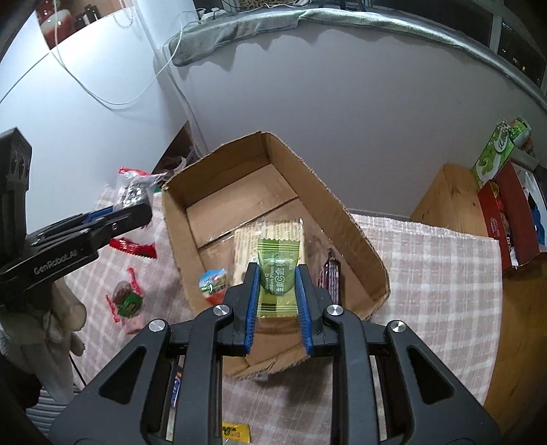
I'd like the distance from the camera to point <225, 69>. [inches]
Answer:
About 19.6 in.
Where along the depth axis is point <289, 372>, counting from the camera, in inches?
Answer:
About 7.2 in.
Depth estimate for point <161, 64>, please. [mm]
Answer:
About 474 mm.
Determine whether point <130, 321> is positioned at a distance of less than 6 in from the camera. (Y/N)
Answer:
N.
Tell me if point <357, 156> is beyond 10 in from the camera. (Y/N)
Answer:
Y.
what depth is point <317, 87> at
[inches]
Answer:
About 19.6 in.
